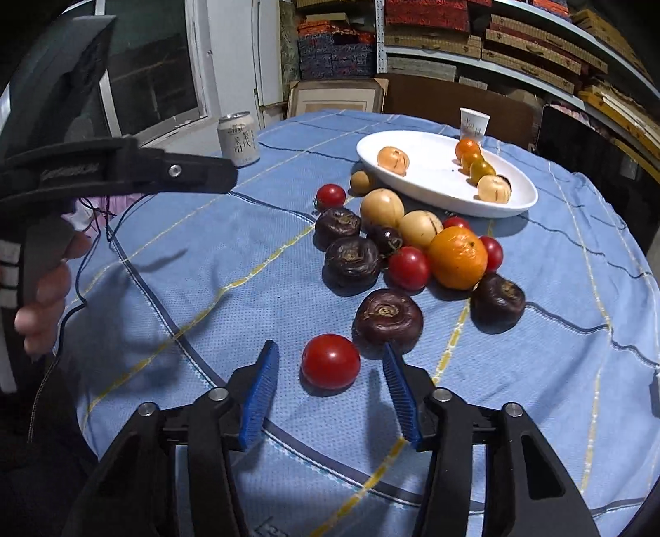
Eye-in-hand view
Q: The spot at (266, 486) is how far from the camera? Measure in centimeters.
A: ~9.1cm
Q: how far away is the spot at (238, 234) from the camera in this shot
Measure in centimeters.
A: ~23.8cm
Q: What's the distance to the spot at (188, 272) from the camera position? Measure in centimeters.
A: ~20.3cm
